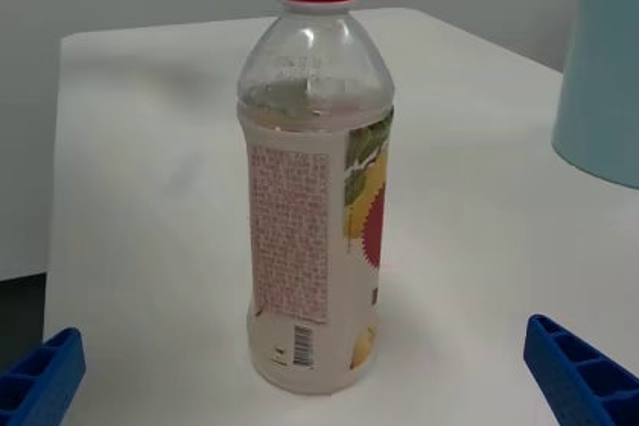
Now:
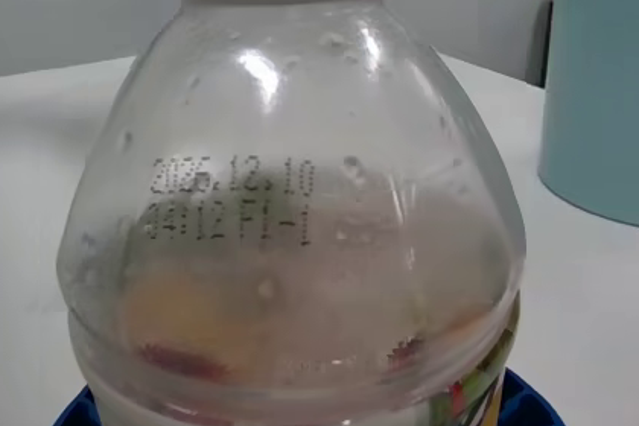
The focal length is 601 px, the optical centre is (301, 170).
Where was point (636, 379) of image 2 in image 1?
[589, 276]
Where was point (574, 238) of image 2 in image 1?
[568, 188]
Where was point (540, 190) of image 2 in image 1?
[550, 154]
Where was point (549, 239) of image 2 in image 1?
[549, 187]
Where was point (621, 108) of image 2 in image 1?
[616, 91]
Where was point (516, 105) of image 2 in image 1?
[545, 89]
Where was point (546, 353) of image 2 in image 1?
[529, 255]
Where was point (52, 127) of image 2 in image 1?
[155, 71]
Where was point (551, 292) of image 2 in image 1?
[541, 220]
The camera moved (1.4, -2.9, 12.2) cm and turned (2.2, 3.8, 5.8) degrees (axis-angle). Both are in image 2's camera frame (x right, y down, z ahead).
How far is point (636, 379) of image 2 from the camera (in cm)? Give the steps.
In image 1: (589, 276)
Lens distortion: small
With the camera's turn undone = (589, 276) rotated by (-2.2, -3.8, -5.8) degrees = (553, 269)
Parallax in y = 269 − 379 = -110 px
Pixels from centre = 269 − 170 = 99 px
Depth = (focal length × move down − pixels from centre × move ahead) / parallax = (601 × (-2.9) − 99 × 12.2) / (-110) = (-1742.9 − 1207.8) / (-110) = -2950.7 / (-110) = 26.8 cm
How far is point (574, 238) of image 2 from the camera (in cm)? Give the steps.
In image 1: (568, 188)
Lens distortion: small
With the camera's turn undone = (568, 188) rotated by (-2.2, -3.8, -5.8) degrees = (523, 186)
Parallax in y = 186 − 238 = -52 px
Pixels from centre = 186 − 170 = 16 px
Depth = (focal length × move down − pixels from centre × move ahead) / parallax = (601 × (-2.9) − 16 × 12.2) / (-52) = (-1742.9 − 195.2) / (-52) = -1938.1 / (-52) = 37.3 cm
